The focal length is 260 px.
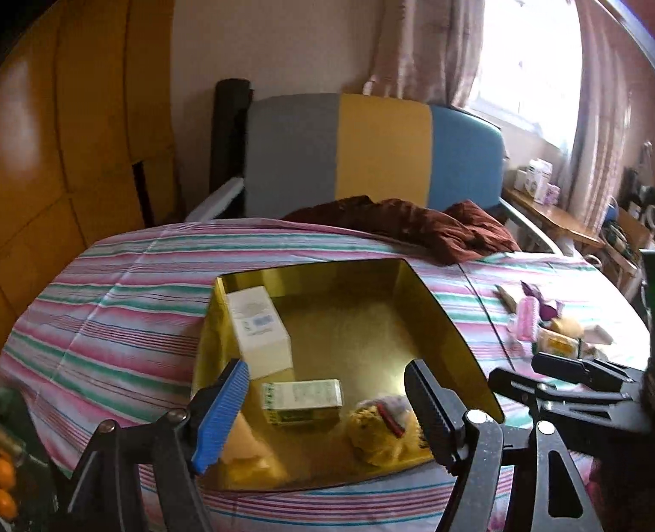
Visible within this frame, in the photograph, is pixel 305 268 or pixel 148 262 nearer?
pixel 305 268

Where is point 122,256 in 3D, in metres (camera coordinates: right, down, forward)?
(-0.489, -0.036, 0.489)

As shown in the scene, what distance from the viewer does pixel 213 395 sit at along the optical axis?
8.2cm

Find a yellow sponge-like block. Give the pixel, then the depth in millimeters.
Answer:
(246, 454), 146 millimeters

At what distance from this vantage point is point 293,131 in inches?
37.37

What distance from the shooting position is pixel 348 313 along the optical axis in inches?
14.26

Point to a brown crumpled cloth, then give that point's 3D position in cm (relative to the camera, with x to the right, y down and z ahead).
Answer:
[417, 228], at (18.1, -7.9, 50.9)

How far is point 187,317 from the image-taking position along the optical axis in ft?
1.132

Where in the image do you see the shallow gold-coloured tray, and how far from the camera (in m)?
[447,330], 0.281 m

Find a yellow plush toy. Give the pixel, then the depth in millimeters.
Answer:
(383,433), 171 millimeters

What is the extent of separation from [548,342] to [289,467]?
388 mm

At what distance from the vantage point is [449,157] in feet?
3.105

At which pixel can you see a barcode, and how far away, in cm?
(261,330), 26.0 cm

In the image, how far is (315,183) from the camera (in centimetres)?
101.2

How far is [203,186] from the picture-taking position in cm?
131.0

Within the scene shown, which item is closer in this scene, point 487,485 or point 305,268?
point 487,485

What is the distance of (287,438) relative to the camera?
0.693 ft

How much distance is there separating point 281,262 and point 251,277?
0.370ft

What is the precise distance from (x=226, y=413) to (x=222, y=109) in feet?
4.079

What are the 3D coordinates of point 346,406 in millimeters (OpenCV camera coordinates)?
(20, 145, 244)

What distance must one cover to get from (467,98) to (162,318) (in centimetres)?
142.1

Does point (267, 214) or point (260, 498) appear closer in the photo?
point (260, 498)
